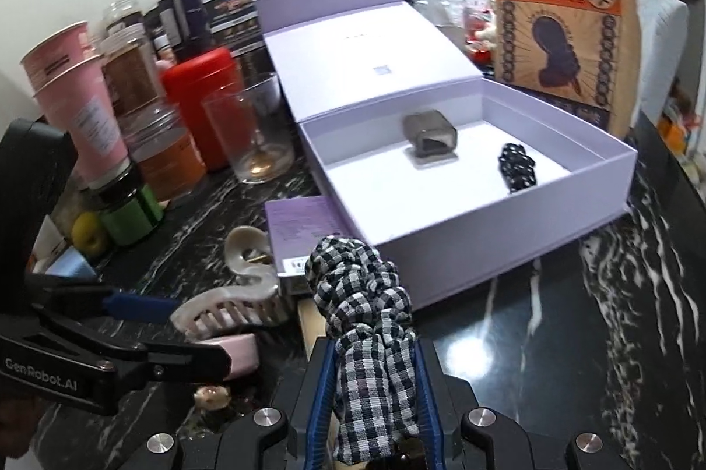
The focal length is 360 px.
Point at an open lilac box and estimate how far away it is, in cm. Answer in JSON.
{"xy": [505, 217], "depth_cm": 19.9}
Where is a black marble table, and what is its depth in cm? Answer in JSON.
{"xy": [586, 351], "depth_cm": 17.3}
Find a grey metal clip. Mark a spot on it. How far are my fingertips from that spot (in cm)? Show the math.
Where the fingertips would meet: pixel (377, 352), depth ≈ 12.9 cm
Grey metal clip: pixel (432, 135), depth ≈ 32.6 cm
Forward = object depth − fingertip depth = 32.6 − 12.9 = 19.7 cm
Right of the fingertips ≈ 5.4 cm
Down from the fingertips ≈ -14.8 cm
Straight-line distance = √(forward² + right² + down²) = √(19.7² + 5.4² + (-14.8)²) = 25.2 cm
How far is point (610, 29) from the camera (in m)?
0.236
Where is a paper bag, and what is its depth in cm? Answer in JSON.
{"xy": [563, 31], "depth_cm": 27.6}
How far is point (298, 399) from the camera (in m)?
0.086
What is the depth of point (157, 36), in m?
0.403
